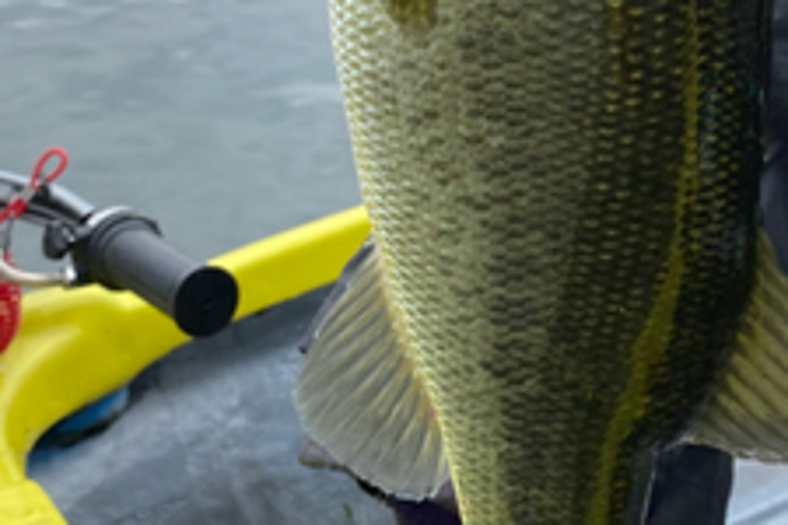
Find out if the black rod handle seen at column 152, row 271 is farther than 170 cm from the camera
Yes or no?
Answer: No.
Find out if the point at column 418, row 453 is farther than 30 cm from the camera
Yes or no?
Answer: Yes.
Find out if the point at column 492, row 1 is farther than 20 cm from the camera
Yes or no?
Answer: Yes.
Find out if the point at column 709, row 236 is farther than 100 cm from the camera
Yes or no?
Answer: No.
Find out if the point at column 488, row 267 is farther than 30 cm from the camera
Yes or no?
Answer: Yes.
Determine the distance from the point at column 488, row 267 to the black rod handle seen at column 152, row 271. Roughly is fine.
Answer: The distance is about 37 cm.
